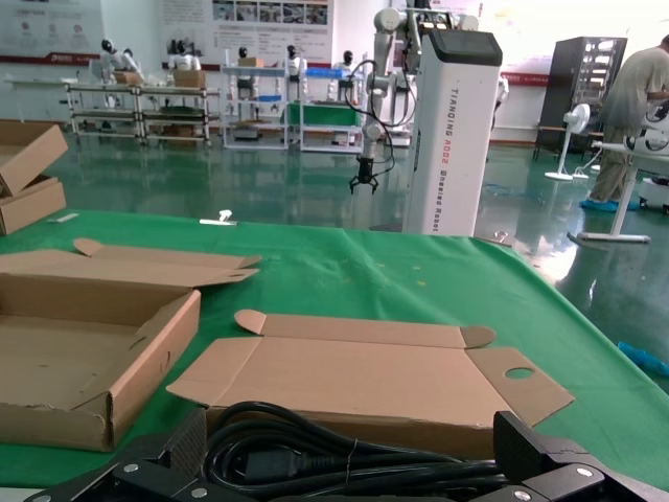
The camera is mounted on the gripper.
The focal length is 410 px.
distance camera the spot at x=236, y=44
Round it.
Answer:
515 centimetres
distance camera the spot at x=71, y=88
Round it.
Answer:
473 centimetres
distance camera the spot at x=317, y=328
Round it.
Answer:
47 centimetres
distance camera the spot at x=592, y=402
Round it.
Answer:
39 centimetres
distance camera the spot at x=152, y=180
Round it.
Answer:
361 centimetres
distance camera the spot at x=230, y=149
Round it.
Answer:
478 centimetres
